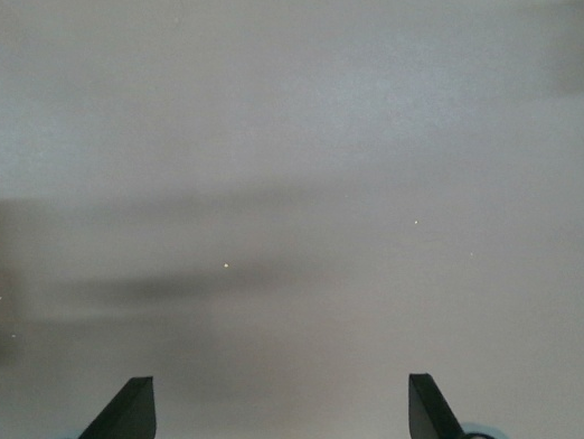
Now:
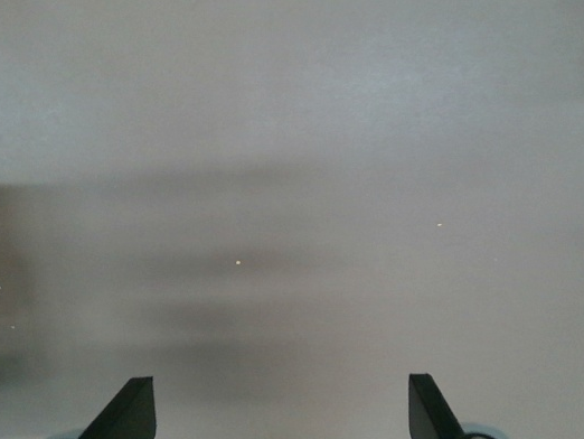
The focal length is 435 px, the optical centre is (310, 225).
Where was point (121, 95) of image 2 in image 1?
[111, 111]
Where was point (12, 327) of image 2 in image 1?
[11, 337]
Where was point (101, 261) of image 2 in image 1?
[94, 269]
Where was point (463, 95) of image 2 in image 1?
[432, 99]
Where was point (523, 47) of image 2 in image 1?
[485, 52]
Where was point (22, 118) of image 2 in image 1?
[19, 135]
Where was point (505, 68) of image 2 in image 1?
[470, 73]
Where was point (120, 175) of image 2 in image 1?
[111, 186]
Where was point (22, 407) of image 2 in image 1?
[21, 416]
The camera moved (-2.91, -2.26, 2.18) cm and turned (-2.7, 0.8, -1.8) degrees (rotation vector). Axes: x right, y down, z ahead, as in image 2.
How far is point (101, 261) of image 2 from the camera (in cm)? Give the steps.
Same point in image 1: (94, 269)
Lens distortion: small
Without the rotation = (94, 269) rotated by (2.7, -0.8, 1.8) degrees = (86, 242)
Parallax in y = 242 − 261 = -19 px
Pixels from centre = 242 − 225 = 17 px
Depth = (focal length × move down − pixels from centre × move ahead) ÷ parallax = (435 × (-2.26) − 17 × 2.18) ÷ (-19) = (-983.1 − 37.06) ÷ (-19) = -1020.16 ÷ (-19) = 53.7 cm
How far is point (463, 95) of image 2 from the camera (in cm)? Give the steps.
Same point in image 1: (432, 99)
Lens distortion: small
Without the rotation = (432, 99) rotated by (2.7, -0.8, 1.8) degrees = (431, 81)
Parallax in x = 431 − 463 = -32 px
Pixels from centre = 431 − 310 = 121 px
Depth = (focal length × move right − pixels from centre × move ahead) ÷ parallax = (435 × (-2.91) − 121 × 2.18) ÷ (-32) = (-1265.85 − 263.78) ÷ (-32) = -1529.63 ÷ (-32) = 47.8 cm
